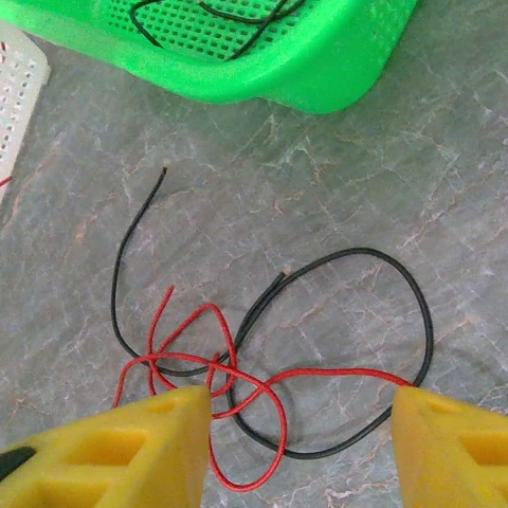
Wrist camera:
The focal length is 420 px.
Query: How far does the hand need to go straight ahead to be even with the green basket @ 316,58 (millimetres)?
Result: ~94 mm.
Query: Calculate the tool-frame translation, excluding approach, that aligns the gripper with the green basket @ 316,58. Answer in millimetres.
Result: 5 mm right; 70 mm up.
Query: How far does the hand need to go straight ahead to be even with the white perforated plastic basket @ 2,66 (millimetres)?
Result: ~328 mm.
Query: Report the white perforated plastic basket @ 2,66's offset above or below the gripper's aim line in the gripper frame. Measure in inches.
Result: 2.4 in up.
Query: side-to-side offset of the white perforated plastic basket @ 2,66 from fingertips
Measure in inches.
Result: 10.4 in left.
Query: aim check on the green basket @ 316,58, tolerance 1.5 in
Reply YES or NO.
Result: NO.
